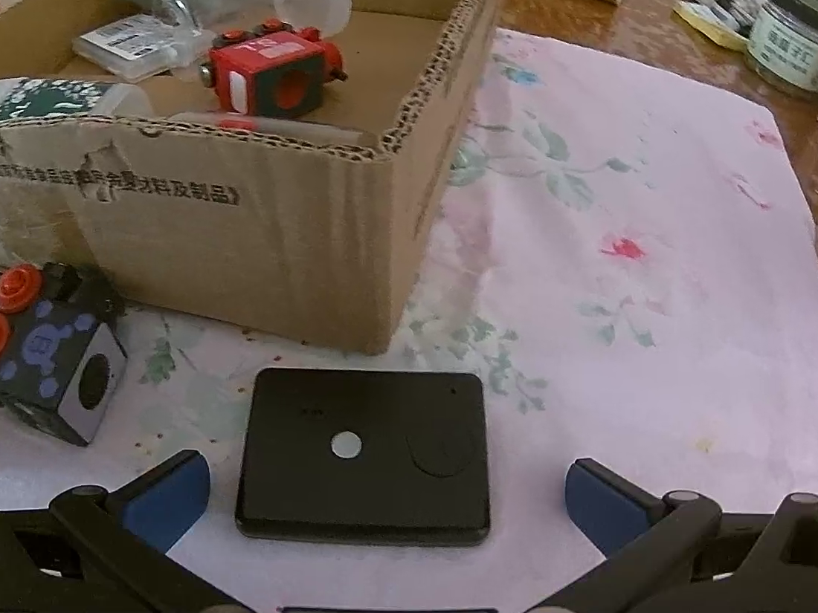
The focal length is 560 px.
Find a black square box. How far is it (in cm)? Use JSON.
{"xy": [414, 484], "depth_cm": 14.2}
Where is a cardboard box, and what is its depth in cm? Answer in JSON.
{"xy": [282, 235], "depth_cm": 13.0}
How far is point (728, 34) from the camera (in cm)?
34.1
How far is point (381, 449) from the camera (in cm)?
14.8
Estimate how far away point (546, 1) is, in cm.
36.3
